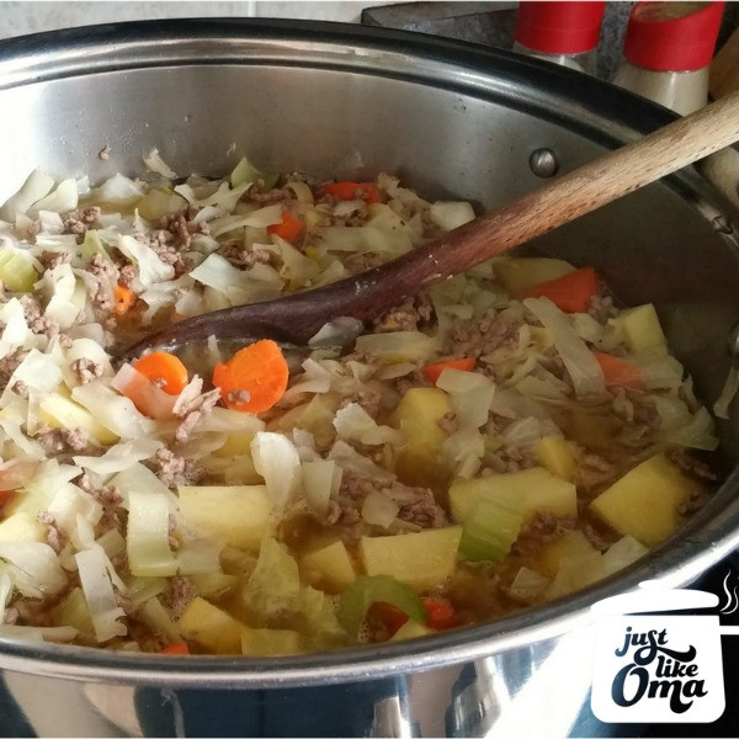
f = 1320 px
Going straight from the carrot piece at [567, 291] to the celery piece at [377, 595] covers 13.3 centimeters.
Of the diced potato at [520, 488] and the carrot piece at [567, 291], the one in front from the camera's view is the diced potato.
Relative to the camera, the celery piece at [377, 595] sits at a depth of 32.3 centimeters.
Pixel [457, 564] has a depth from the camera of 33.8 centimeters.
